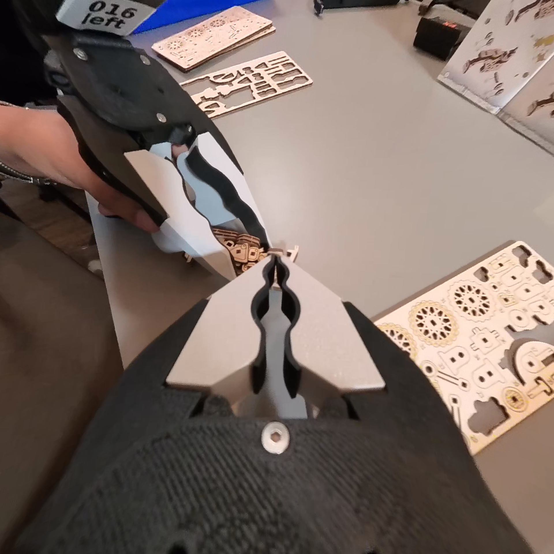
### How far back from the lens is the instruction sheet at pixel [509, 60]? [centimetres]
Approx. 23.8 centimetres

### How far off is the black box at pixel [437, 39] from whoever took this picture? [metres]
Approx. 0.299 metres

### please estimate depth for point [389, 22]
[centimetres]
Approx. 35.4 centimetres

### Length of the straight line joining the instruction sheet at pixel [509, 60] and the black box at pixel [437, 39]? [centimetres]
Approx. 10.9 centimetres

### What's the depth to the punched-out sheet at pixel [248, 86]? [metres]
Approx. 0.305 metres

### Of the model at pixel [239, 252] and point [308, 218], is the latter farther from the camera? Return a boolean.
True

